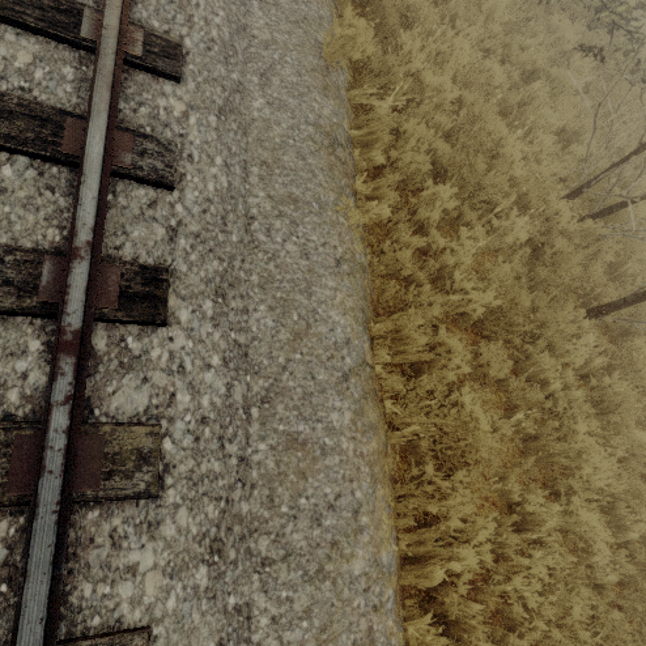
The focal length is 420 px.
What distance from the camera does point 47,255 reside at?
235 centimetres

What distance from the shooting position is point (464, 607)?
3271mm

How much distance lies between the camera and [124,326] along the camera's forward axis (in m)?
2.46

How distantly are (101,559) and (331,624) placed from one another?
1446mm

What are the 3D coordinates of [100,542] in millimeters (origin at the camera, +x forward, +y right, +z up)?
(2027, -1122, -1105)

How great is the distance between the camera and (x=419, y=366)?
4.13 metres

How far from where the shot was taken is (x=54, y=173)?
260 centimetres

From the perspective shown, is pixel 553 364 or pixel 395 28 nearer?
pixel 553 364

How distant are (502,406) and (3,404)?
445 centimetres

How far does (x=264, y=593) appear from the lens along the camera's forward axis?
94.7 inches

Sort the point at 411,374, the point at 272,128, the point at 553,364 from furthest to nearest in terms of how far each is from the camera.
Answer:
1. the point at 553,364
2. the point at 411,374
3. the point at 272,128

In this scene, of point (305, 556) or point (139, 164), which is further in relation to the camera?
point (139, 164)

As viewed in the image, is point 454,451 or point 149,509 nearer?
point 149,509

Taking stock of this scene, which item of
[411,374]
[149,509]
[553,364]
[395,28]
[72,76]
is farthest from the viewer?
[395,28]

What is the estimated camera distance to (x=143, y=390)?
2369 mm

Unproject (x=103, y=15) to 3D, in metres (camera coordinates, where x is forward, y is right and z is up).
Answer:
(2.92, -1.48, 2.07)

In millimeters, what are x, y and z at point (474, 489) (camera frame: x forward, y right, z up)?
(4049, 1480, -1647)

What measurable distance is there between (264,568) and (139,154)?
9.12 feet

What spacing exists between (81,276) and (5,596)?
155 centimetres

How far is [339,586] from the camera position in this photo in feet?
8.58

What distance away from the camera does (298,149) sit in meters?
3.82

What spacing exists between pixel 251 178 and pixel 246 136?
1.34 feet

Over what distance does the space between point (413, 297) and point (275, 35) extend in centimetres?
287
